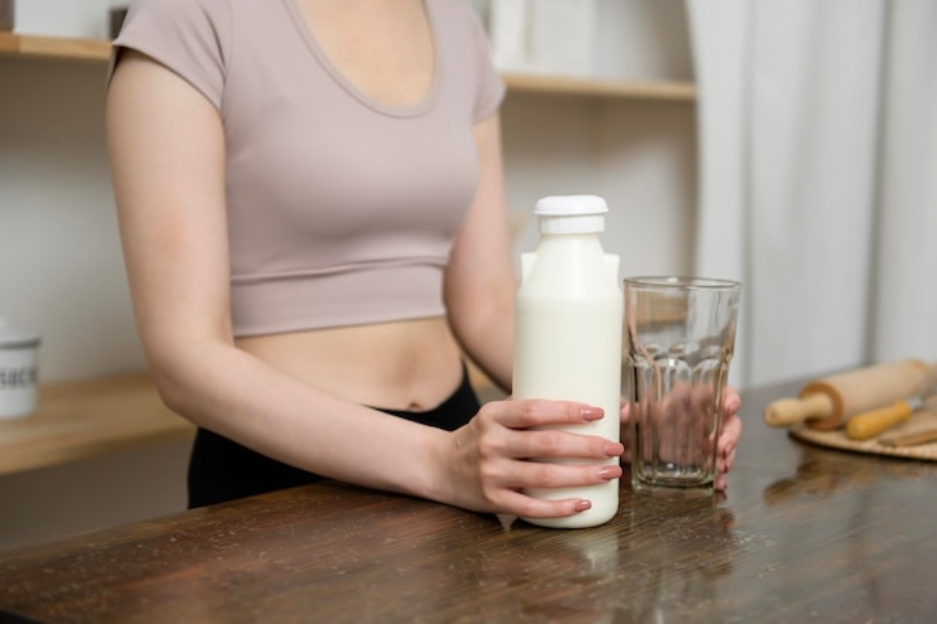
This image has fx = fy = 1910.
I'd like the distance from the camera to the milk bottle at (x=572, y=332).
about 1.22 m
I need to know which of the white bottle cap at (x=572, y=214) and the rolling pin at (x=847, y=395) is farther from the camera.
the rolling pin
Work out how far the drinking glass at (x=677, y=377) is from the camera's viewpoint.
about 1.34 m
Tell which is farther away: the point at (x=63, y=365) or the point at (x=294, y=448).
the point at (x=63, y=365)
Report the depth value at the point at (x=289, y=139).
about 1.53 m
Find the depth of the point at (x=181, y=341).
about 1.40 m
